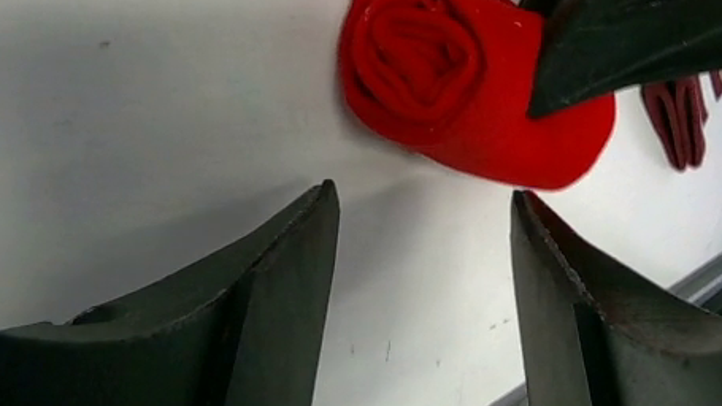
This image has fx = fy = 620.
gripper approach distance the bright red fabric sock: 1 in
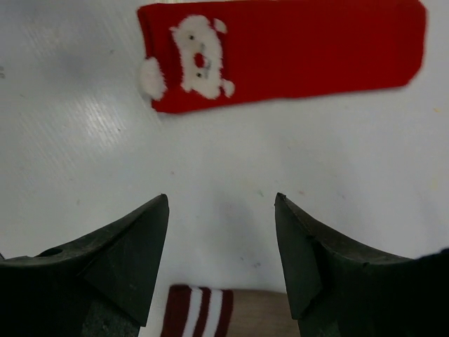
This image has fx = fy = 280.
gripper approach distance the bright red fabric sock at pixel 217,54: 5 in
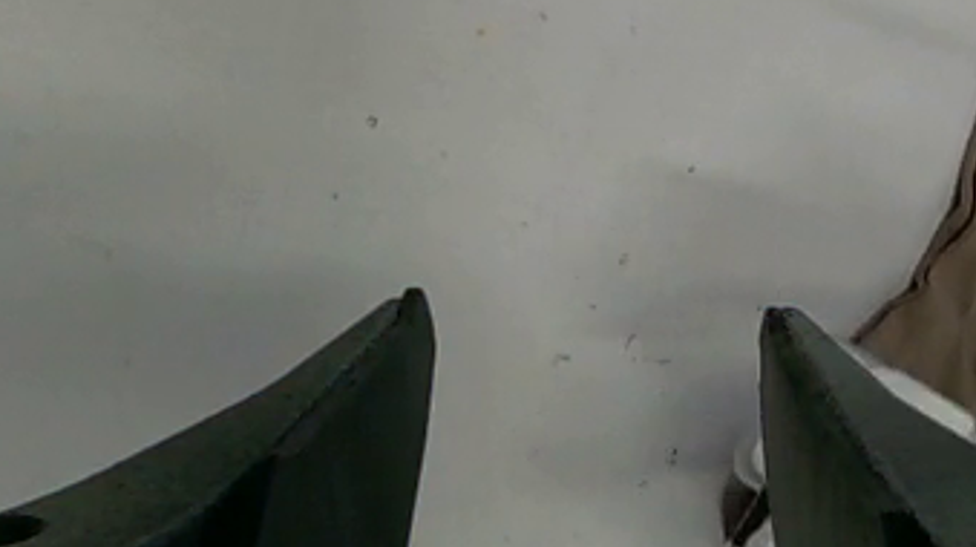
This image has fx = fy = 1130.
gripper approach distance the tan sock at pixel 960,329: 8 in
